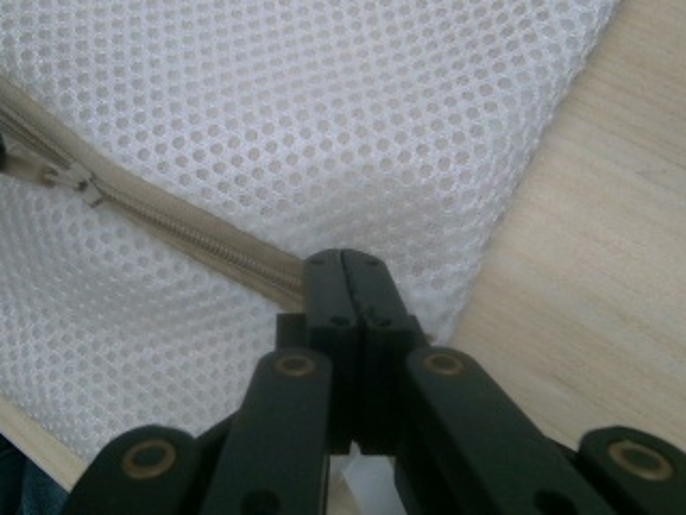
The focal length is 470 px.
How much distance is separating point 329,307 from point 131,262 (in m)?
0.062

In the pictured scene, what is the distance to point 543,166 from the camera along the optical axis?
0.111 m

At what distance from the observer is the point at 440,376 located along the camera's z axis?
64 mm

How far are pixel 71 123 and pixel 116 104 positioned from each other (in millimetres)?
13

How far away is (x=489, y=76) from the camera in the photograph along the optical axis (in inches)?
4.28

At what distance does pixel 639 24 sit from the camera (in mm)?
110

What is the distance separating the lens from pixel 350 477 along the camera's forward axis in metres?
0.098

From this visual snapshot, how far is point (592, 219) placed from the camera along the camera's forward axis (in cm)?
11.0

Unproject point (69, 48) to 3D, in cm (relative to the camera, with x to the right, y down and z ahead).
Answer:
(-7.3, -5.6, 11.7)

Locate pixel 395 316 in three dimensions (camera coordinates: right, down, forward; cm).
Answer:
(0.8, 0.9, 7.2)

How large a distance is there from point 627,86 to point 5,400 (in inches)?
6.81

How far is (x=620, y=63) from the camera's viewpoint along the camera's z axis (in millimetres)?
110

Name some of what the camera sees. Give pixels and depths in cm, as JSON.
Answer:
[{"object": "small metal slider", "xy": [73, 183], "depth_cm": 11.2}, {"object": "beige zipper", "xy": [198, 243], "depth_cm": 11.0}]

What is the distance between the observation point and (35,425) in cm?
11.6

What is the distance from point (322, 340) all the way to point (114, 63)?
0.098m
